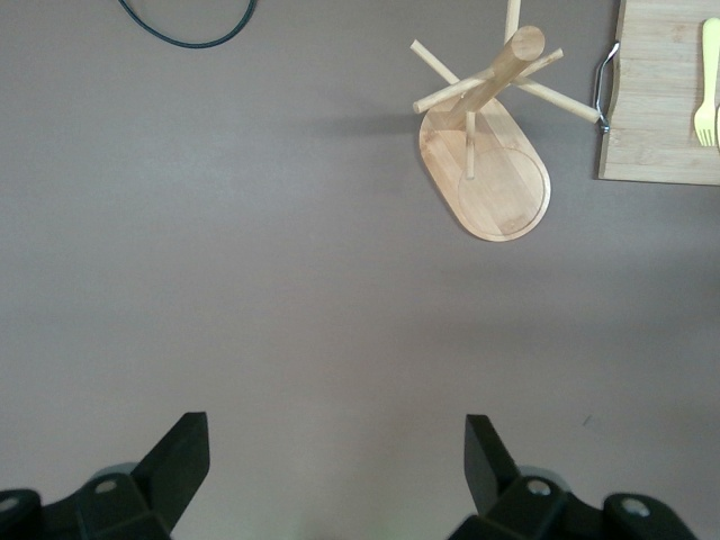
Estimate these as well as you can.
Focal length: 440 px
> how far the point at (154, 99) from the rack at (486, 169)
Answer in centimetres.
46.8
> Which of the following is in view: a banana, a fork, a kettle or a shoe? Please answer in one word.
Fork
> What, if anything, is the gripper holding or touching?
Nothing at all
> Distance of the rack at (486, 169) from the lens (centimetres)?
59.8
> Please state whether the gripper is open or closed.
The gripper is open.
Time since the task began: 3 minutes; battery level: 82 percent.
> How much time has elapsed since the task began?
3 minutes have elapsed since the task began.
